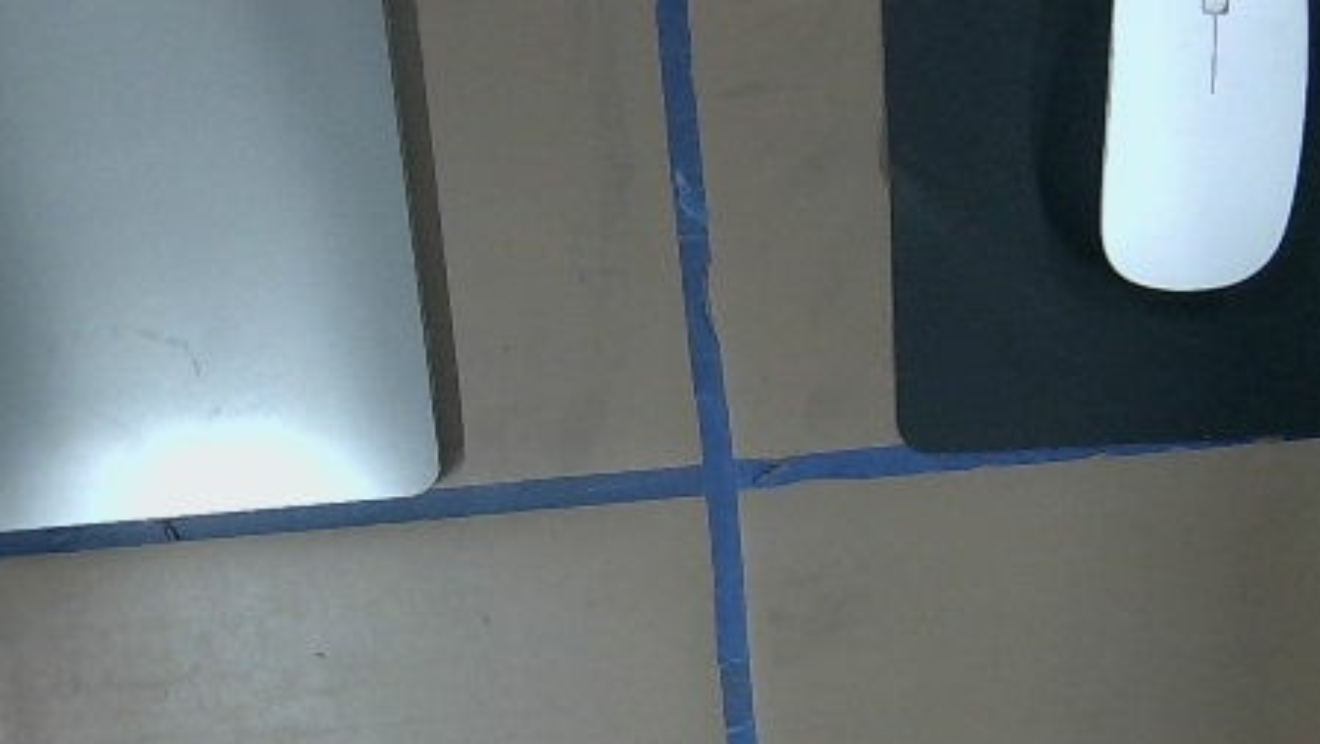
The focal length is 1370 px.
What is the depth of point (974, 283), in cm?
43.4
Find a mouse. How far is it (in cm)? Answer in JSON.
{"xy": [1203, 89], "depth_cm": 40.1}
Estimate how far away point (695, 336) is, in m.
0.438
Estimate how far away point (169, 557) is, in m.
0.452
